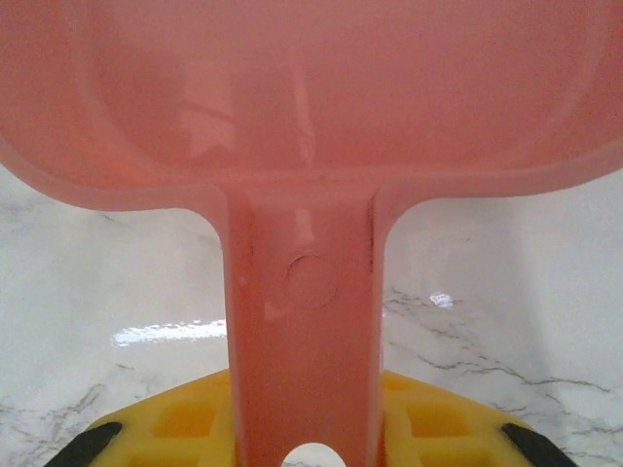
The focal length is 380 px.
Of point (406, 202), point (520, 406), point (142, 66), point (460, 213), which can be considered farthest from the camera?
point (520, 406)

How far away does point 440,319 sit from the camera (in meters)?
0.161

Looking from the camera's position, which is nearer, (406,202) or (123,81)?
(406,202)

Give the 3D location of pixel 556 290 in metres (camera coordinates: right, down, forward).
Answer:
(0.101, 0.022, 0.156)

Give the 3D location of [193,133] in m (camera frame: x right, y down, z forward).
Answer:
(-0.035, -0.030, 0.113)

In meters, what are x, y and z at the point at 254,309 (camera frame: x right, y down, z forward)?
(-0.010, 0.013, 0.067)

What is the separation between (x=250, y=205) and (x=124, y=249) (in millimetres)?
114

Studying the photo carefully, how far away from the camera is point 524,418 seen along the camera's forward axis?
171 mm

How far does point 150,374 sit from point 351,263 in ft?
0.472

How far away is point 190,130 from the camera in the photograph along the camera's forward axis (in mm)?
113

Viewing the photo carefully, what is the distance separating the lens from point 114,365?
17.1 cm

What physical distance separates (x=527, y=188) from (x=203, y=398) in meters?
0.068

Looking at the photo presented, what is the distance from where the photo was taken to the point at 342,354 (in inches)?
2.65

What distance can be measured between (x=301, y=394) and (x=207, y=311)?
104mm

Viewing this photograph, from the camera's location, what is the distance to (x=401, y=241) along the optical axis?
153 mm

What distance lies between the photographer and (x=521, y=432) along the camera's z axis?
62 millimetres

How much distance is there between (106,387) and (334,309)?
0.156m

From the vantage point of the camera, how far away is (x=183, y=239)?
156 mm

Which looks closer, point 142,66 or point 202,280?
point 142,66

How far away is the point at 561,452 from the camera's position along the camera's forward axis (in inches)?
2.22

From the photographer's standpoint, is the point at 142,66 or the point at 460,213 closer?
the point at 142,66

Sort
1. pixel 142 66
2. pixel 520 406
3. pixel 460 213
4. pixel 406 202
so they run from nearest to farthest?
1. pixel 406 202
2. pixel 142 66
3. pixel 460 213
4. pixel 520 406

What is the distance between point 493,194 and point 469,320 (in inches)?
4.49
